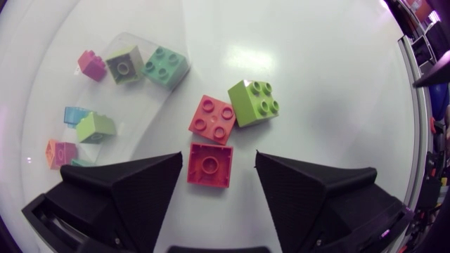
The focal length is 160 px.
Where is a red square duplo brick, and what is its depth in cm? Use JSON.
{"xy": [209, 165], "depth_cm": 11.9}
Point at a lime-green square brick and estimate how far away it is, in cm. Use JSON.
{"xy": [253, 102], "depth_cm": 11.1}
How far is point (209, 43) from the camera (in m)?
0.16
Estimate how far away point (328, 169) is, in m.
0.05
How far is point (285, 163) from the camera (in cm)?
6.9
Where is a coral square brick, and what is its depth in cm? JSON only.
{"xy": [212, 119], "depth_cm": 12.4}
